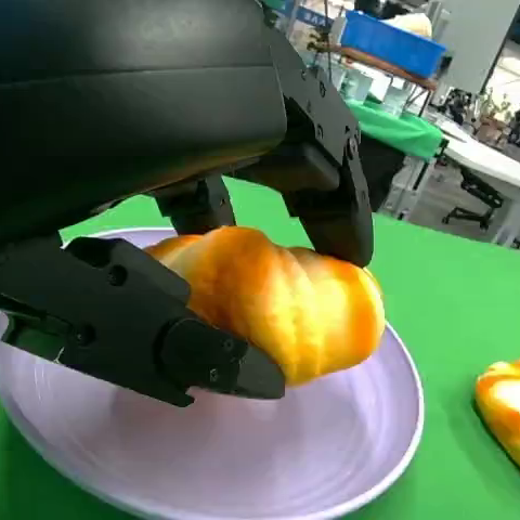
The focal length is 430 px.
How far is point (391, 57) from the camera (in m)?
0.968
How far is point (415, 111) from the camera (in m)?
1.044
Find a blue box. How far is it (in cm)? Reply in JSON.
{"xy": [408, 51], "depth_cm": 95.3}
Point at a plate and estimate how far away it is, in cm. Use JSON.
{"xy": [309, 455], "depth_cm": 18.0}
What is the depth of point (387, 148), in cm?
95.2
